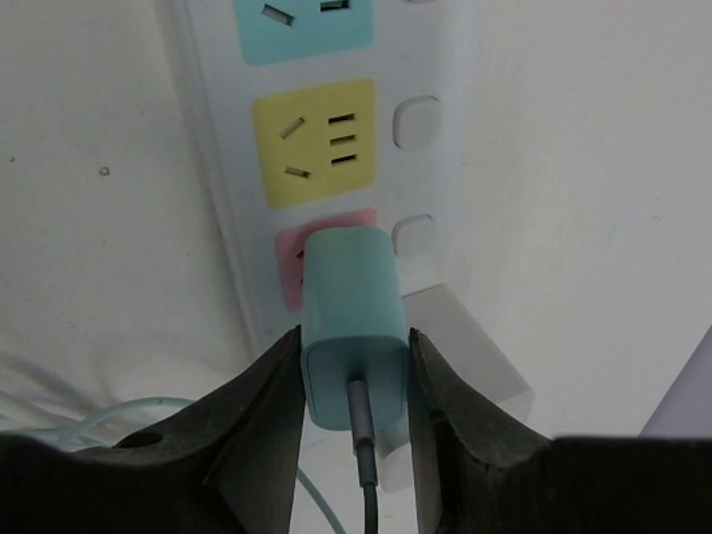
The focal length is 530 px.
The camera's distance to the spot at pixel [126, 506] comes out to 1.2 inches.
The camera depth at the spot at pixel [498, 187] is 8.8 inches.
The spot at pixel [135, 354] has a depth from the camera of 8.0 inches.
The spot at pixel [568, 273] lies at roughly 11.3 inches from the camera.
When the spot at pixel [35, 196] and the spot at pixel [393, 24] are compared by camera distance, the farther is the spot at pixel [35, 196].
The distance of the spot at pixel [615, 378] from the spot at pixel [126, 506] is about 17.4 inches.
